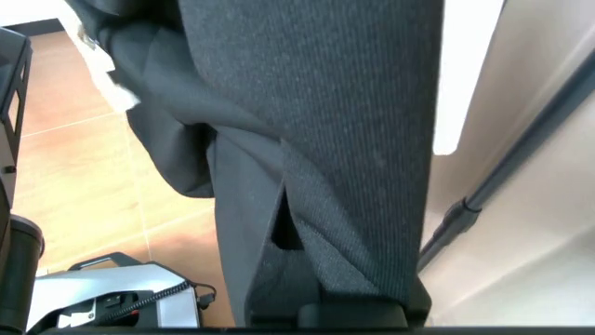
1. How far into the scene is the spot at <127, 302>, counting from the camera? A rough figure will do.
Approximately 84 centimeters
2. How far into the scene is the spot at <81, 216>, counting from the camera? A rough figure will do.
Approximately 125 centimeters
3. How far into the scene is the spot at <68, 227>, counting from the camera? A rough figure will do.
Approximately 122 centimeters
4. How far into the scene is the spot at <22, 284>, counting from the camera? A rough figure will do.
Approximately 38 centimeters
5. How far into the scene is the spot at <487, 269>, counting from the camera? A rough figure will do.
Approximately 73 centimeters
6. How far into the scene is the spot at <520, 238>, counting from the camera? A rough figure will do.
Approximately 62 centimeters
